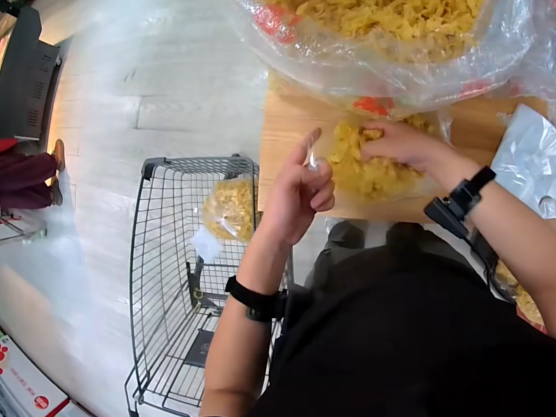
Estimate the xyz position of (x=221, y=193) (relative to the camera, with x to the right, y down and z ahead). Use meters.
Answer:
(-0.172, -0.042, 0.896)

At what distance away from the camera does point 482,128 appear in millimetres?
544

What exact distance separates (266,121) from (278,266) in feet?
1.266

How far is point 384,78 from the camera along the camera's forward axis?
25.5cm

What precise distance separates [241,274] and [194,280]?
834 mm

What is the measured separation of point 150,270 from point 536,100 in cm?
117.9

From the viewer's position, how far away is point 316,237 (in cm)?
144.2

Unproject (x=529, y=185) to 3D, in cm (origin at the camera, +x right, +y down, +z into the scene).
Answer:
(56.4, -5.2, 50.6)

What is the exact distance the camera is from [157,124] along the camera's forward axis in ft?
5.270

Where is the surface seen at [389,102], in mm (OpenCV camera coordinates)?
(108, -108, 275)

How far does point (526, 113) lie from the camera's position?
498 mm

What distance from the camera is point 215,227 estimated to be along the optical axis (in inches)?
35.78

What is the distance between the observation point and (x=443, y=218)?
1.201 ft

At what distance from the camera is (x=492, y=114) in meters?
0.529

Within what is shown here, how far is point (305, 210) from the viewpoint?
0.392 metres
